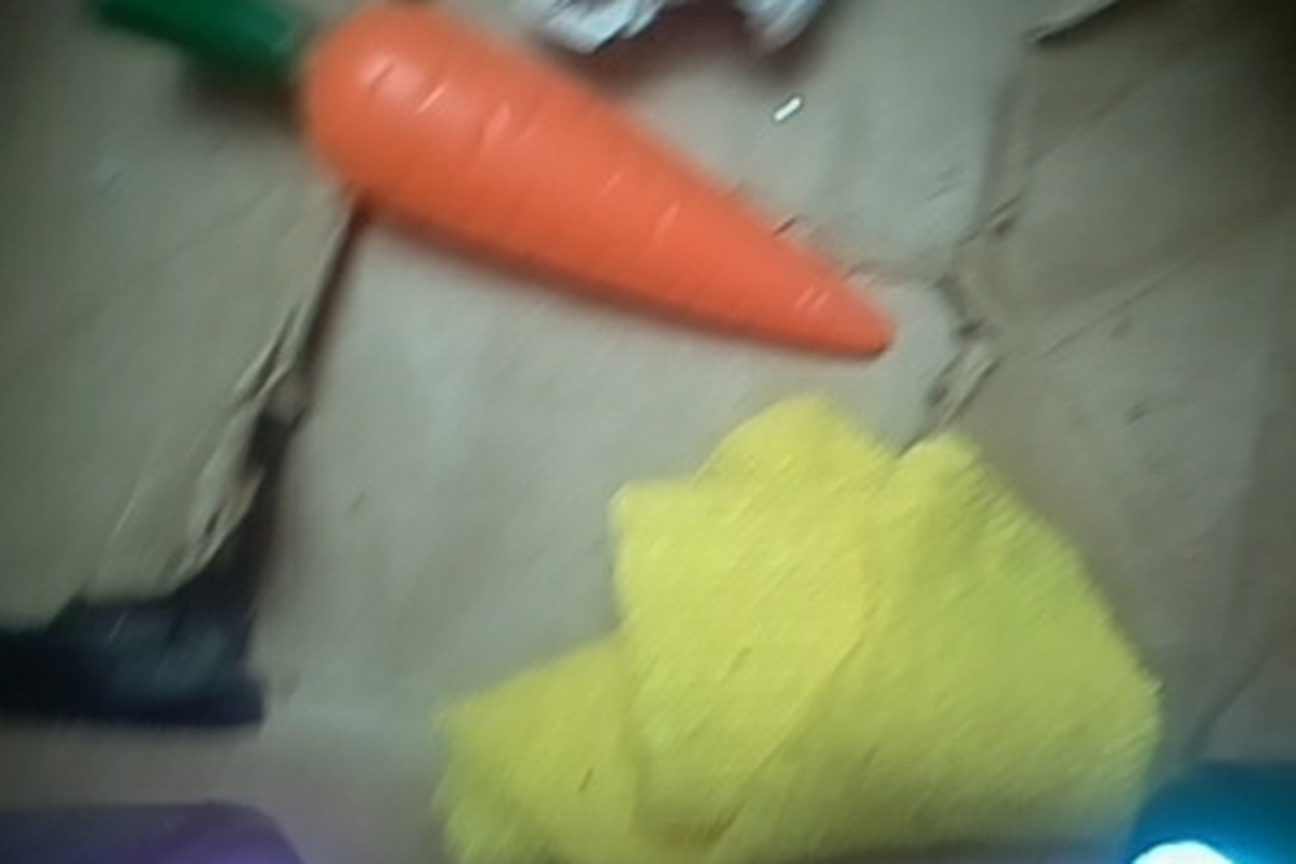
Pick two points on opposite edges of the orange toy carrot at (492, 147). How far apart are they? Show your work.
True size ≈ 3.1 cm
Opposite edges: (446, 239), (537, 62)
Size in the image = √((537 − 446)² + (239 − 62)²) = 199 px
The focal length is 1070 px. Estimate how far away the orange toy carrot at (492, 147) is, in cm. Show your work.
Distance from the camera = focal length × true size ÷ size in the image = 1070 × 3.1 ÷ 199 = 16.7 cm
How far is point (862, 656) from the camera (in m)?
0.140
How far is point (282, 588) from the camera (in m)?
0.180
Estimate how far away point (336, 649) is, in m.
0.180
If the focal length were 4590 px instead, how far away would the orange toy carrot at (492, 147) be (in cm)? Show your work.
Distance from the camera = focal length × true size ÷ size in the image = 4590 × 3.1 ÷ 199 = 71.5 cm
